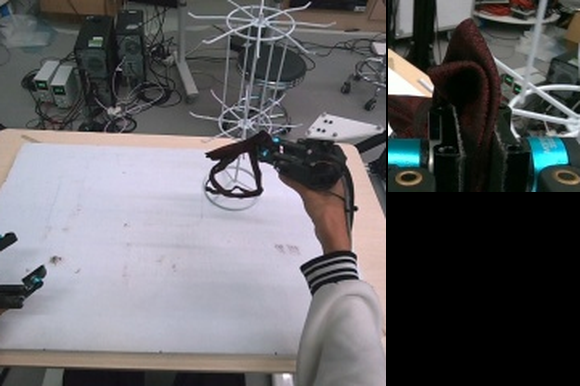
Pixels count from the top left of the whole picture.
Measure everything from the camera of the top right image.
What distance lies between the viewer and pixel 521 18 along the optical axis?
3123 millimetres

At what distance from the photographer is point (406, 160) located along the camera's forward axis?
0.081 m

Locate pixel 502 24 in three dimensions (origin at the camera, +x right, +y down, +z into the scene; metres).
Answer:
(0.171, -0.723, 3.376)

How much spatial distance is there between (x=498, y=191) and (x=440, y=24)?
8.791ft

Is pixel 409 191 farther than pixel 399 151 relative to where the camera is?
No

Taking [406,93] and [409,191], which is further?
[406,93]

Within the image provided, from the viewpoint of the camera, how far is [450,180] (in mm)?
80

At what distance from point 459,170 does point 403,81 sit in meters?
0.573

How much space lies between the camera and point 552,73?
5.639 ft

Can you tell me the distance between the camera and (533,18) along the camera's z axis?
3169 mm

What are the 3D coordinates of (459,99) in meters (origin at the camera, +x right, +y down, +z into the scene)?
(-0.009, 0.001, 0.110)

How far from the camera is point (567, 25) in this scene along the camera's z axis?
3.391 metres

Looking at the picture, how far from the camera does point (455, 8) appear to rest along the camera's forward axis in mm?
2728

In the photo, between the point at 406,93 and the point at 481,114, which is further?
the point at 406,93

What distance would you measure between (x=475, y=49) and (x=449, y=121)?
0.023 meters

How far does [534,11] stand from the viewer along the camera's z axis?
10.623 ft

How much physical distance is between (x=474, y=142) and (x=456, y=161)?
13mm
